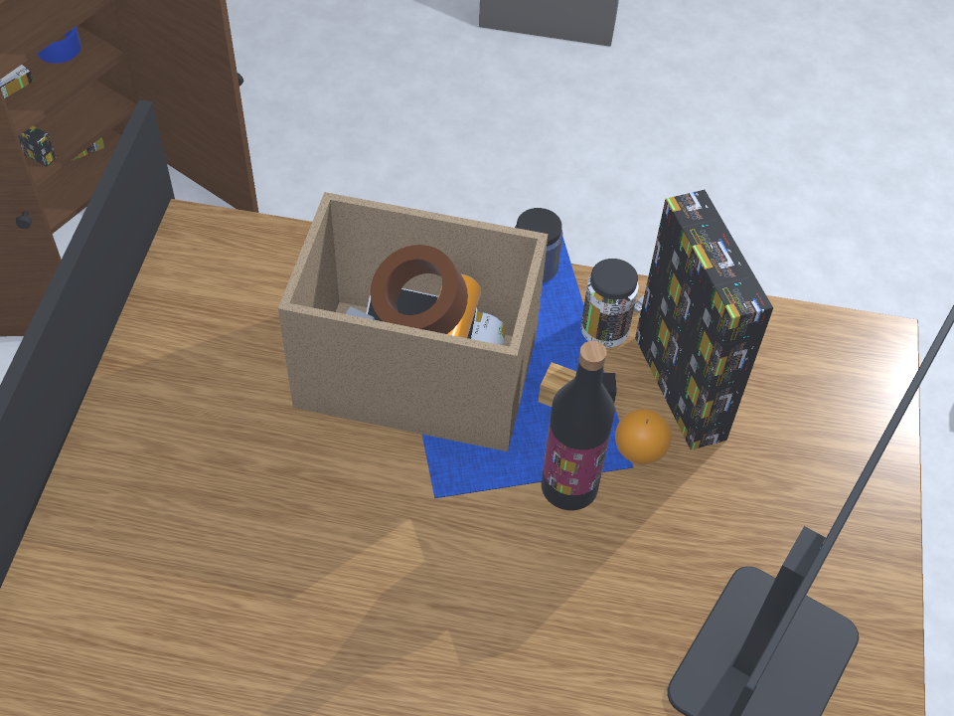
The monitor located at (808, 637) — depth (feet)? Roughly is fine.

5

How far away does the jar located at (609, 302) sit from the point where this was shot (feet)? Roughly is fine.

6

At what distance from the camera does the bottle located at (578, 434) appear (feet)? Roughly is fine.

5

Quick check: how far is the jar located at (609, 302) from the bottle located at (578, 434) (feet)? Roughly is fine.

1

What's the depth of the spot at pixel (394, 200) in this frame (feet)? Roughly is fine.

10

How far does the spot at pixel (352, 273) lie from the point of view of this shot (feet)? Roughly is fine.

6

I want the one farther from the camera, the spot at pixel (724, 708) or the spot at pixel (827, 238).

spot at pixel (827, 238)

